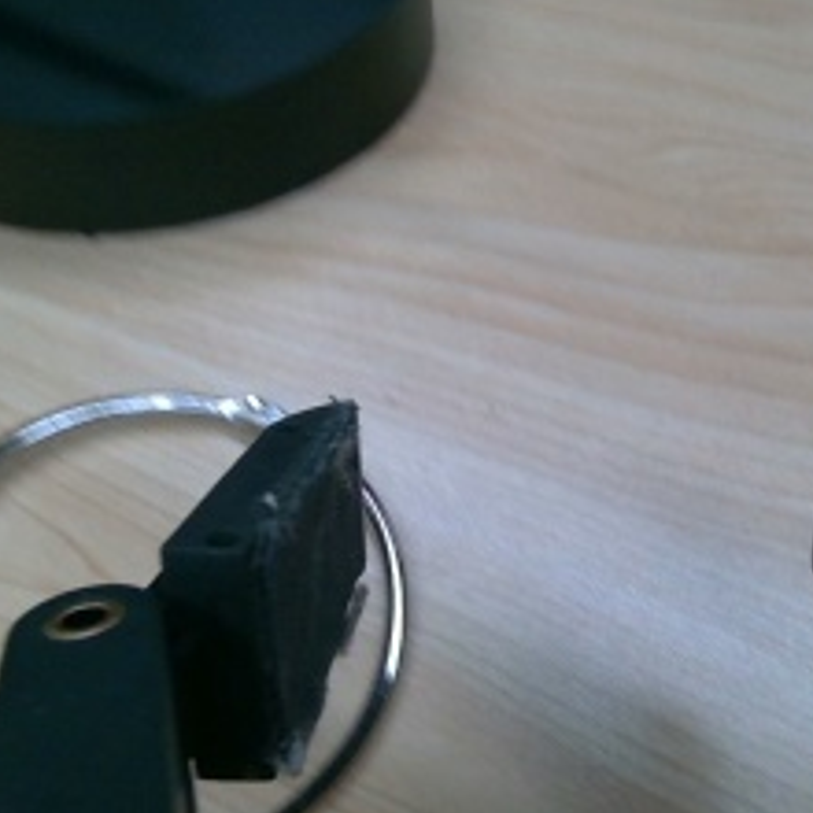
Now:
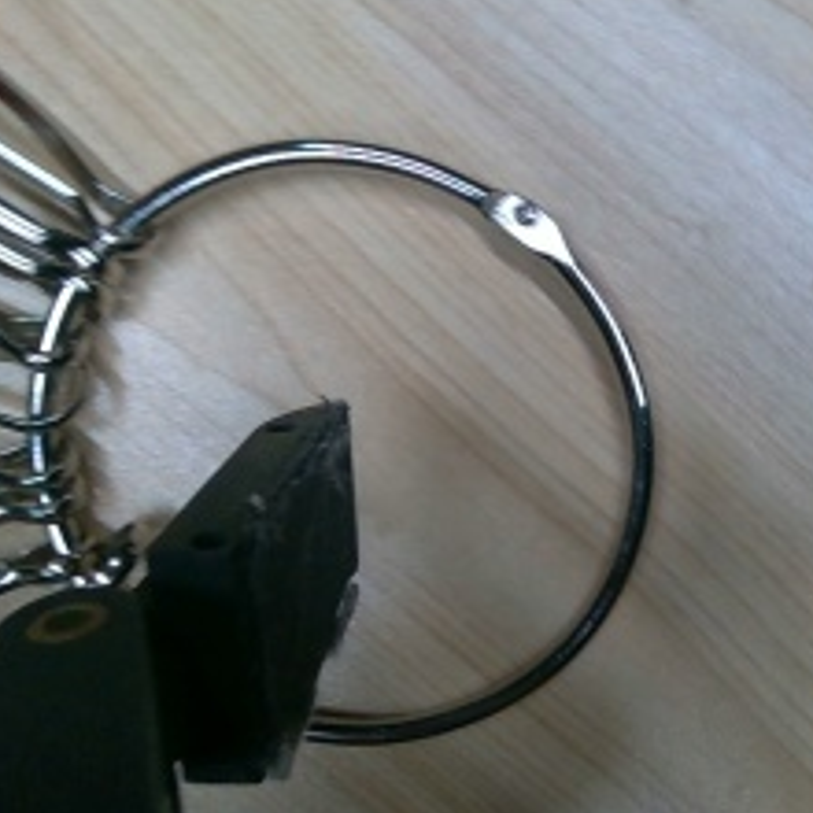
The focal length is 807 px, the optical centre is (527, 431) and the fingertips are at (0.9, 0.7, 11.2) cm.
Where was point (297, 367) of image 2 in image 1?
[93, 565]
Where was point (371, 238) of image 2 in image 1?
[154, 464]
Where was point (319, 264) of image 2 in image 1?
[112, 490]
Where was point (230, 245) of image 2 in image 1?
[38, 495]
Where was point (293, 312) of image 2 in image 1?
[90, 527]
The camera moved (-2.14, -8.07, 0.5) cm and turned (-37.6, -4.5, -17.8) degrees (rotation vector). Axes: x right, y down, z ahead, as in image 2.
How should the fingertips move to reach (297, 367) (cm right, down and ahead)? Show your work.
In image 1: (93, 565)
Lens distortion: small
Without the rotation = (93, 565) rotated by (37.6, 4.5, 17.8) degrees = (173, -147)
Shift in y = -147 - 367 = -514 px
Pixels from centre = -147 - 431 = -578 px
Depth = (focal length × move down - pixels from centre × move ahead) / shift = (807 × (-8.07) - (-578) × 0.5) / (-514) = (-6512.49 - (-289)) / (-514) = -6223.49 / (-514) = 12.1 cm
Right of the camera = (x - centre x) × depth / focal length = (297 - 527) × 12.1 / 807 = -3.4 cm
Down from the camera = (y - centre y) × depth / focal length = (367 - 431) × 12.1 / 807 = -1.0 cm
Offset = (right, down, depth) - fingertips = (-3.4, -1.0, 12.1) - (0.9, 0.7, 11.2) = (-4.3, -1.7, 0.9) cm
Is that point where the fingertips would close? maybe
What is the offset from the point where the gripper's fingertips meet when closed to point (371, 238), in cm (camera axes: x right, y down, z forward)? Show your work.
In image 1: (154, 464)
Lens distortion: small
Without the rotation = (154, 464) rotated by (37.6, 4.5, 17.8) degrees = (245, -271)
Shift in y = -271 - 238 = -509 px
Pixels from centre = -271 - 431 = -702 px
Depth = (focal length × move down - pixels from centre × move ahead) / shift = (807 × (-8.07) - (-702) × 0.5) / (-509) = (-6512.49 - (-351)) / (-509) = -6161.49 / (-509) = 12.1 cm
Right of the camera = (x - centre x) × depth / focal length = (371 - 527) × 12.1 / 807 = -2.3 cm
Down from the camera = (y - centre y) × depth / focal length = (238 - 431) × 12.1 / 807 = -2.9 cm
Offset = (right, down, depth) - fingertips = (-2.3, -2.9, 12.1) - (0.9, 0.7, 11.2) = (-3.2, -3.6, 0.9) cm
Is that point where the fingertips would close? no
